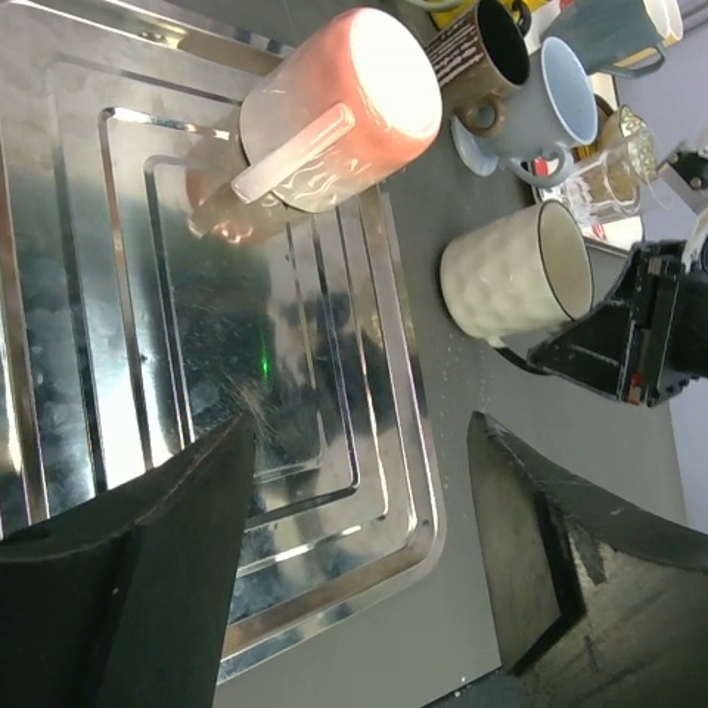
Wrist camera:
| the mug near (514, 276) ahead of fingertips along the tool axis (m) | 0.211 |
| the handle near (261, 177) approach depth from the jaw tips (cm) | 18.0 |
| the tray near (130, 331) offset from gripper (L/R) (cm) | left 11.0 |
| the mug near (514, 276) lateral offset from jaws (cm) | right 10.4 |
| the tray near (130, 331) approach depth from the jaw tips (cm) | 10.4 |
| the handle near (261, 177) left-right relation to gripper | left |
